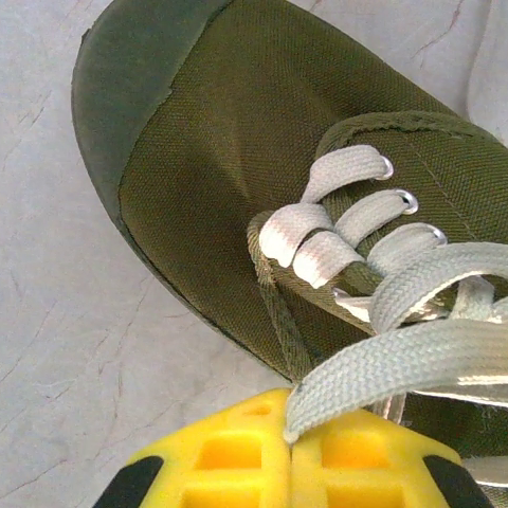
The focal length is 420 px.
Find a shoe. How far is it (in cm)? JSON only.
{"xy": [235, 121], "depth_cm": 12.5}
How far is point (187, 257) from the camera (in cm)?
13.2
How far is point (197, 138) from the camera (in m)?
0.13
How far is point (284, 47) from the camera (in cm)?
12.3
